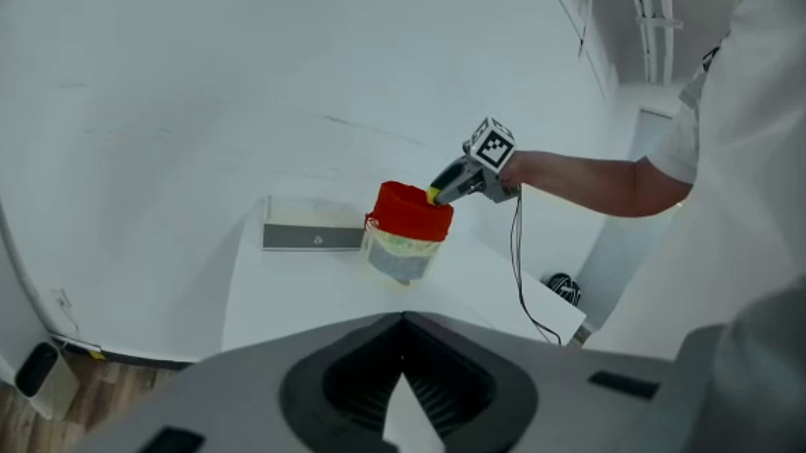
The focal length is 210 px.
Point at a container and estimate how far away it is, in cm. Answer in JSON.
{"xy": [405, 231], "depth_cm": 41.9}
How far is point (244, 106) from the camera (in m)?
0.391
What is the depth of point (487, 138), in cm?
34.7
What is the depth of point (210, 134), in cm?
37.3
